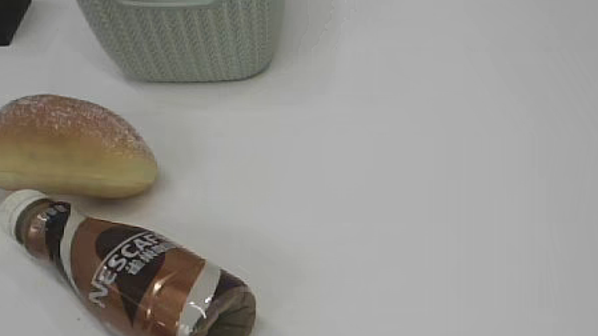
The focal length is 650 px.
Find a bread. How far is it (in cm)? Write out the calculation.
Pixel: (45, 143)
Opposite edges: (59, 192), (67, 98)
Size in pixels = √((67 - 59)² + (192 - 98)²) = 94 px
Actual size ≈ 5.9 cm
Depth = focal length · actual size / size in pixels = 650 · 5.9 / 94 = 40.8 cm
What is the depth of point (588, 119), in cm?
50.6
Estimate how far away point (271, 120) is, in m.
0.496
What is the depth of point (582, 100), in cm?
52.1
